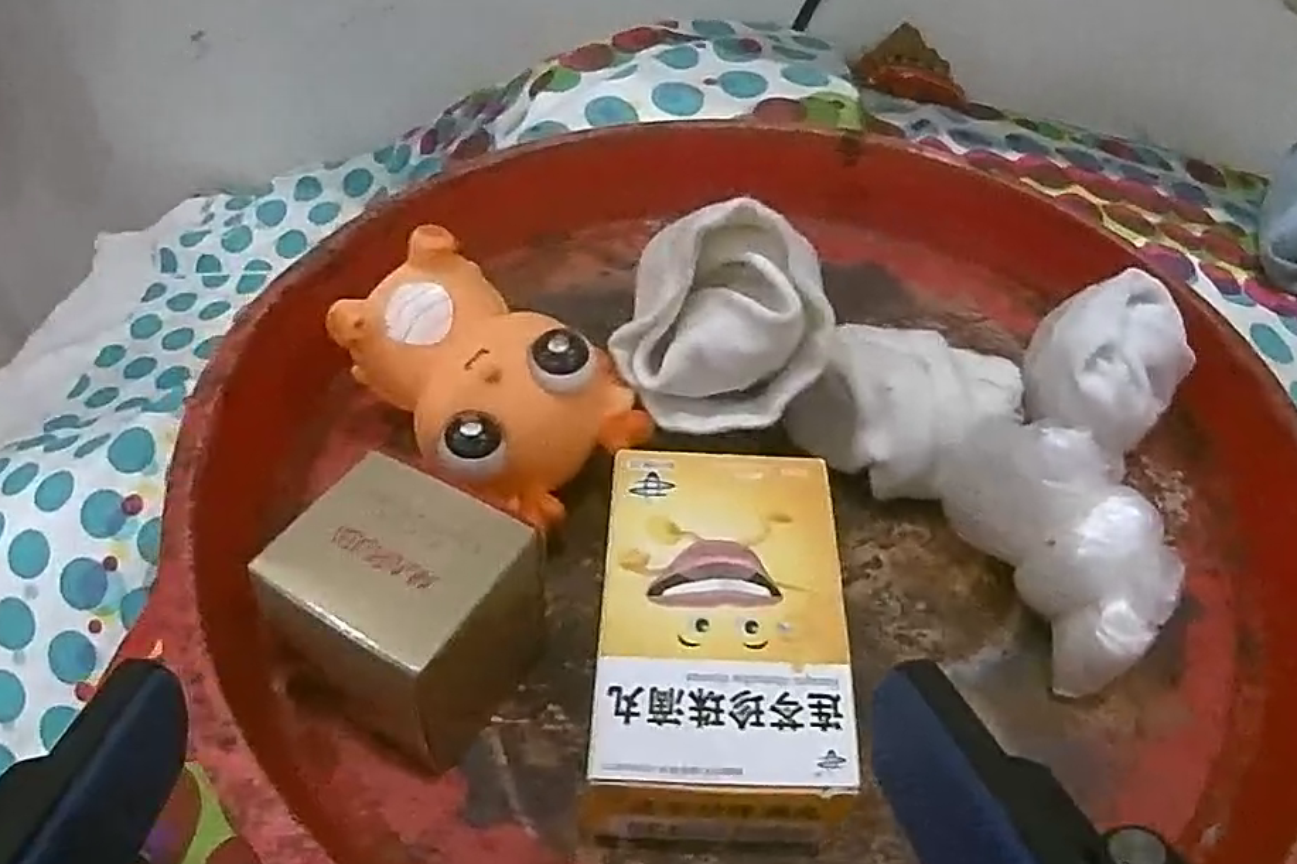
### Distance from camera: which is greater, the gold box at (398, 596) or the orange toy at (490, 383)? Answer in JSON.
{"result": "orange toy"}

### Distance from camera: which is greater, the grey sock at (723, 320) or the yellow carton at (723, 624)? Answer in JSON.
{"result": "grey sock"}

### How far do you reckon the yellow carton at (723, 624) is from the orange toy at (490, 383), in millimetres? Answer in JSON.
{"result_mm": 79}

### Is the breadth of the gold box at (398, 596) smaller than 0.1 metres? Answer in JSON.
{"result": true}

